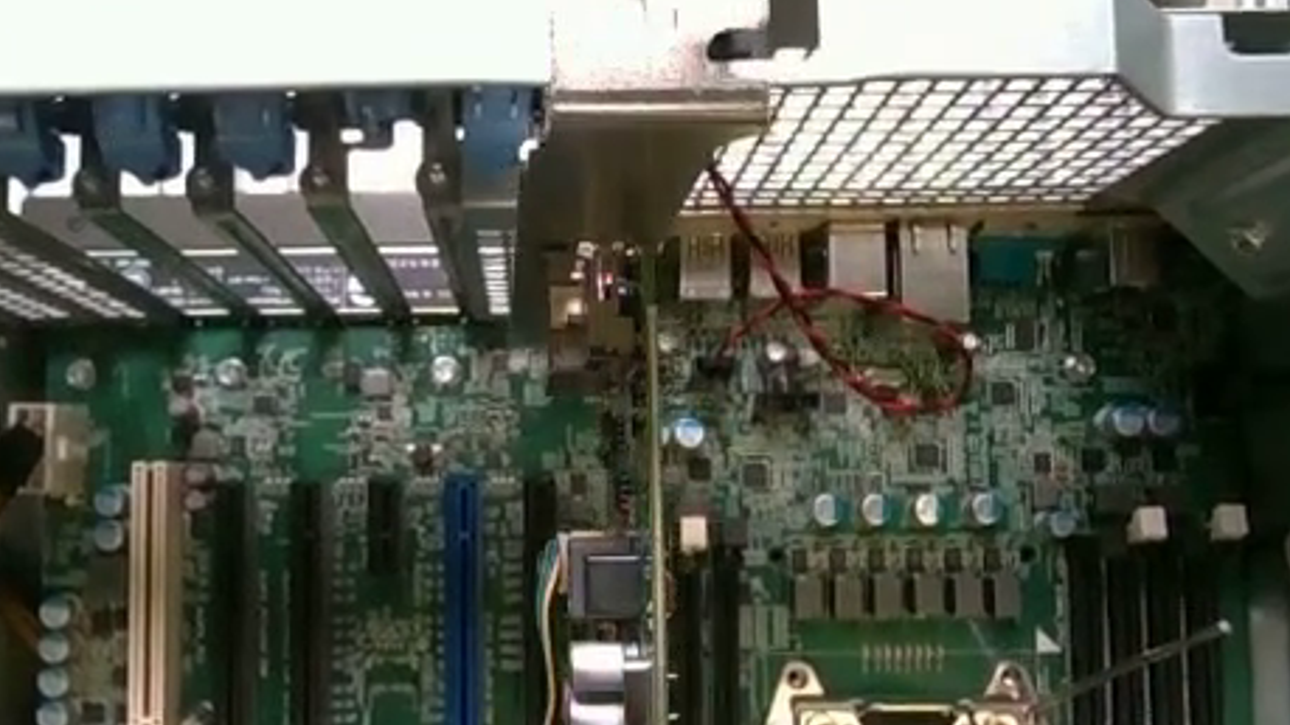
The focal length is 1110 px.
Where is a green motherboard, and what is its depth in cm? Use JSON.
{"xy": [378, 479], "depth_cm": 30.1}
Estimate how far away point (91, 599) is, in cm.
29.9
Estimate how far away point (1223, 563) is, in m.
0.287
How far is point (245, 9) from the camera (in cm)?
15.3
